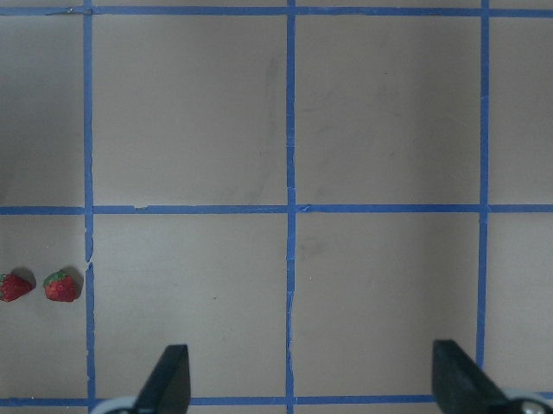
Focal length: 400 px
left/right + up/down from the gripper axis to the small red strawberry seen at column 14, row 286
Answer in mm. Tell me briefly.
Move 321mm left and 64mm down.
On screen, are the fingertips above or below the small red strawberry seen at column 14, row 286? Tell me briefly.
In the picture, the fingertips are below the small red strawberry seen at column 14, row 286.
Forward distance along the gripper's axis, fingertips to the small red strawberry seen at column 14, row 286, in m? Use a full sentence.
The fingertips would draw even with the small red strawberry seen at column 14, row 286 after a forward move of 0.294m.
